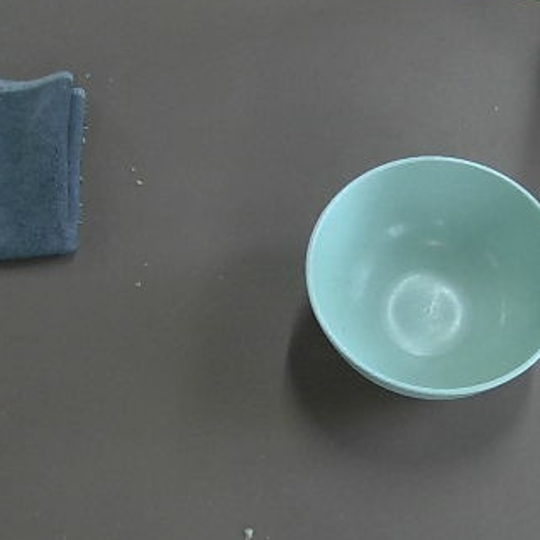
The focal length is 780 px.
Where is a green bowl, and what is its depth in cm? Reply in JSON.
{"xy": [437, 271], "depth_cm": 44.1}
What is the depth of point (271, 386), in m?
0.429
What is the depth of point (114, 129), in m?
0.483
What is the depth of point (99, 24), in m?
0.511
